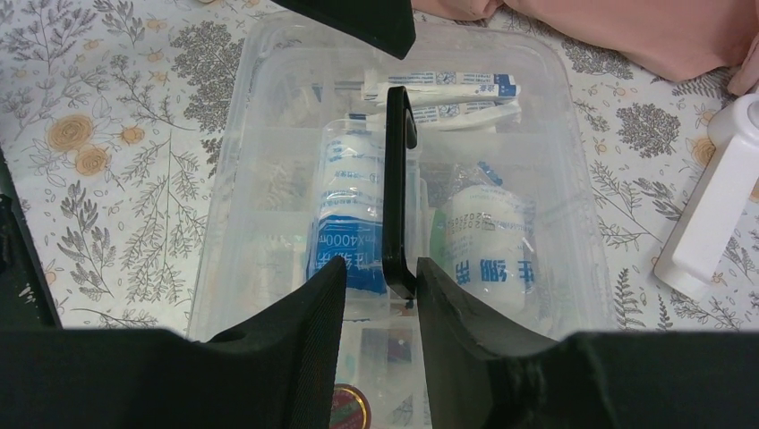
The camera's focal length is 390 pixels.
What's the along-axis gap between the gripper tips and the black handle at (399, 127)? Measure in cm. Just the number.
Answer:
3.3
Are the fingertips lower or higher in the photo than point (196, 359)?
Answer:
higher
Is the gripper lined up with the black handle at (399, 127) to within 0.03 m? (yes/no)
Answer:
no
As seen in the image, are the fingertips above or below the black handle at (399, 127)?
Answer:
below
